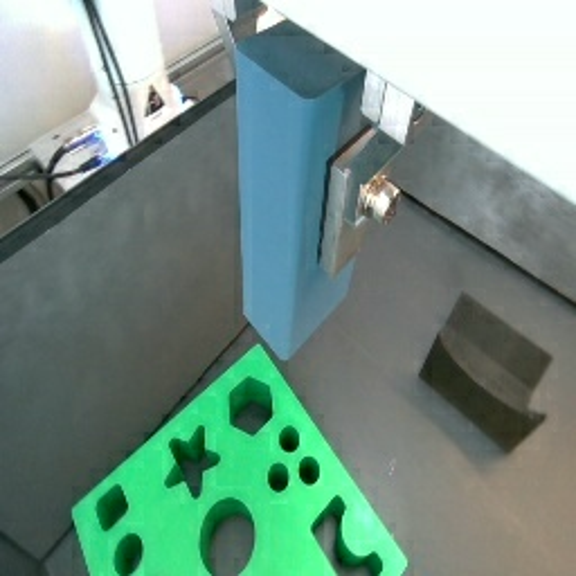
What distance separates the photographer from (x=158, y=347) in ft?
1.41

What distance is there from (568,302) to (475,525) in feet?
1.02

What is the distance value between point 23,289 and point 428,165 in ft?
1.95

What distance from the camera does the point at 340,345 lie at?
486 mm

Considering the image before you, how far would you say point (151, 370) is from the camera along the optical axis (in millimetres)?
423

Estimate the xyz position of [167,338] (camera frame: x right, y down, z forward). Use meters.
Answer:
(-0.140, 0.044, 0.434)

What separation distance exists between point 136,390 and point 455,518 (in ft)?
1.23

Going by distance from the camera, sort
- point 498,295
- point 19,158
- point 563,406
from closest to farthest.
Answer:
1. point 563,406
2. point 498,295
3. point 19,158

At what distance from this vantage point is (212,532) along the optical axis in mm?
367

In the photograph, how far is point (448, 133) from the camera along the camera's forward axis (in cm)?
58.8

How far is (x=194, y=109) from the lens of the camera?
1.521 ft

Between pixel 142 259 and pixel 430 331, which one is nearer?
pixel 142 259

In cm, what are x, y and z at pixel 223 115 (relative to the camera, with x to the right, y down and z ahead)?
(-7.8, -17.8, 47.6)

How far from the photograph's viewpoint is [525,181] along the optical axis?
1.755 ft

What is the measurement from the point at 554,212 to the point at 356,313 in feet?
1.04

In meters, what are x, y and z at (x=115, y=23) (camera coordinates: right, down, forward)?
(-0.233, -0.282, 0.490)

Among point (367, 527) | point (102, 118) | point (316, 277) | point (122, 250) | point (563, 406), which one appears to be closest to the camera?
point (316, 277)

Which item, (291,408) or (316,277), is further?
(291,408)

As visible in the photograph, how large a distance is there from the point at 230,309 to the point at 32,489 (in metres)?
0.26

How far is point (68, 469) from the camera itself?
0.38 m

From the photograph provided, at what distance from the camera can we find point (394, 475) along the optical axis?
15.84 inches

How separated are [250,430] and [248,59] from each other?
0.37m

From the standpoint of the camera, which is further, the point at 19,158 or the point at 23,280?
the point at 19,158
